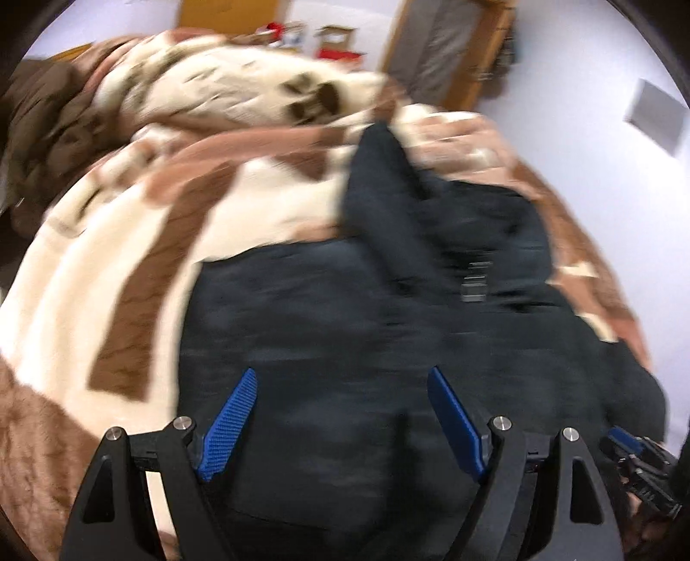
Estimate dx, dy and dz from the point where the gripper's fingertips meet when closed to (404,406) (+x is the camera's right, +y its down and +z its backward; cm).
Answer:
(3.4, 2.3, -0.1)

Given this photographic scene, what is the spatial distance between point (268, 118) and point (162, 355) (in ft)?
1.312

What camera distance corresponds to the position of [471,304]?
194 millimetres

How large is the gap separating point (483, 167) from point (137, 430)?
0.649 meters

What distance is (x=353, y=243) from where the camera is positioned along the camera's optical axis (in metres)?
0.198

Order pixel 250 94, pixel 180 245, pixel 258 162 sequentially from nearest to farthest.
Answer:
pixel 180 245 → pixel 258 162 → pixel 250 94

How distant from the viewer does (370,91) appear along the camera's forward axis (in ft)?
1.333

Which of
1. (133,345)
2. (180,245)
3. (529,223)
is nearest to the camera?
(133,345)

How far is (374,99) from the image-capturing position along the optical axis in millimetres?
411

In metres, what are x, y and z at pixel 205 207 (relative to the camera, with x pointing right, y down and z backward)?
(-0.137, -0.090, -0.230)

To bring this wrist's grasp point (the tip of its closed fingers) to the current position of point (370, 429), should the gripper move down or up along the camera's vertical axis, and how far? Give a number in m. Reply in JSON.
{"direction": "down", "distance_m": 0.031}

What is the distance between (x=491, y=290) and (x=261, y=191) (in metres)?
0.247

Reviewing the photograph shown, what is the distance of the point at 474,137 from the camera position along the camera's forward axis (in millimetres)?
419

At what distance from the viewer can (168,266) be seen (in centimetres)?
18.8

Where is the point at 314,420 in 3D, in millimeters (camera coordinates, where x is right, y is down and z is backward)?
(-14, 60, -120)

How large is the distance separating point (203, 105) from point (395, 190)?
387 millimetres

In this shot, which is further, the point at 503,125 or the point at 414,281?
the point at 503,125

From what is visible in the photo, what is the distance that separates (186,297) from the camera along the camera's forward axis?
0.176 meters

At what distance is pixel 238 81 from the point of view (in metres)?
0.318

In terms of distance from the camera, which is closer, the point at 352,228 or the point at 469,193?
the point at 352,228

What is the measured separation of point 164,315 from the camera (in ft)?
0.541

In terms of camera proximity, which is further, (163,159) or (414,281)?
(163,159)

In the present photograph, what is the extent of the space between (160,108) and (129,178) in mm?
200

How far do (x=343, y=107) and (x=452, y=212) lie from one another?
330 mm

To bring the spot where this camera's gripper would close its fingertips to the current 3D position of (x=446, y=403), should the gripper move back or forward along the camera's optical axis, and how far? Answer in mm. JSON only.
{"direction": "back", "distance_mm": 42}

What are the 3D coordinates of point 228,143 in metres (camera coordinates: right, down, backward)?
(-0.151, -0.205, -0.288)

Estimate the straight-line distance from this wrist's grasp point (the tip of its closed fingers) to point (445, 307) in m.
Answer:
0.098
